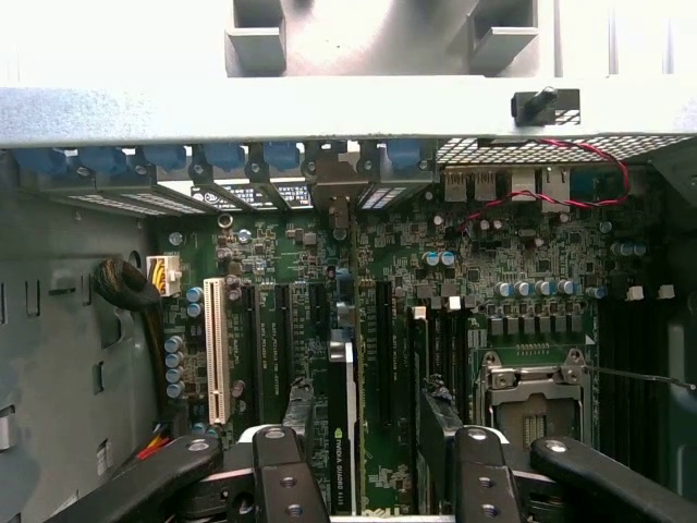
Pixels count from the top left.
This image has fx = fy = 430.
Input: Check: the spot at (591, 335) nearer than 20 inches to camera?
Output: yes
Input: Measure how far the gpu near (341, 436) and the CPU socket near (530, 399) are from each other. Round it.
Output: ~6 inches
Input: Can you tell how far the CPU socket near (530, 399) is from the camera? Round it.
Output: ~11 inches
